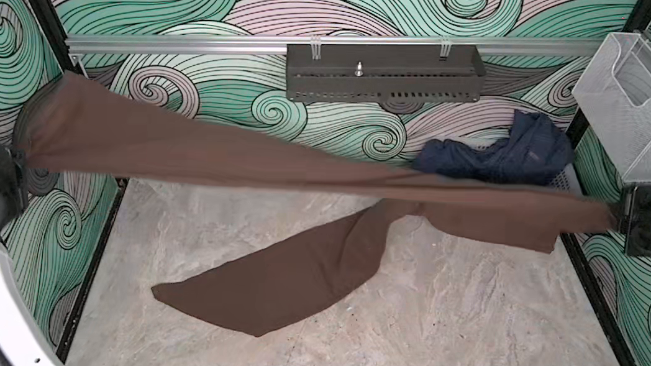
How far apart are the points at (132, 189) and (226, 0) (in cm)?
56.5
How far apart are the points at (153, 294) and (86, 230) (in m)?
0.277
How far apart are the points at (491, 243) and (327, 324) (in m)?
0.437
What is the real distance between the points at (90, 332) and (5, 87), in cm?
50.6
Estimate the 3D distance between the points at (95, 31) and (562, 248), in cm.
118.5
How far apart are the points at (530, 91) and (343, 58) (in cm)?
48.2
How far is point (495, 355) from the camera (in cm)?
91.9
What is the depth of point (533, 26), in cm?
97.3
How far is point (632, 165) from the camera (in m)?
0.832
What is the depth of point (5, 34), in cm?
83.2
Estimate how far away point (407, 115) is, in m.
1.168
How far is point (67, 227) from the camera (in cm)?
102.7
